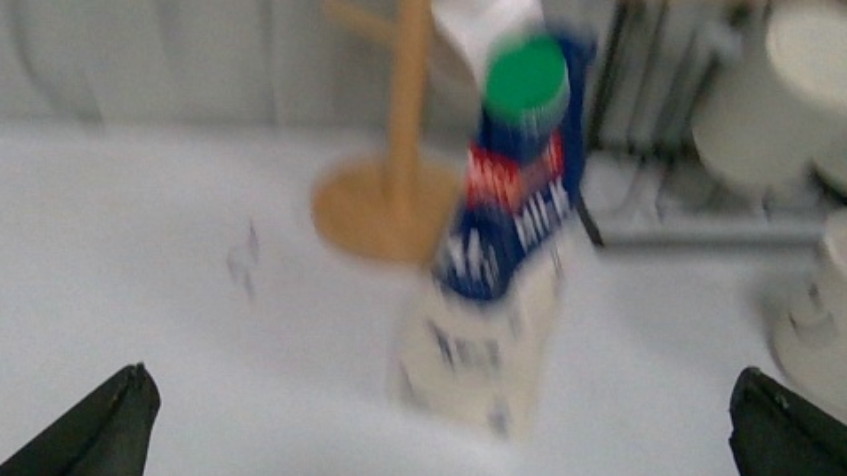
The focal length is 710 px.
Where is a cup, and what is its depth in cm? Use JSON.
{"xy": [812, 75], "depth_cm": 40.0}
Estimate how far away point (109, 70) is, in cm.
55.0
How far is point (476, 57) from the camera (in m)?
0.438
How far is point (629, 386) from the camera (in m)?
0.411
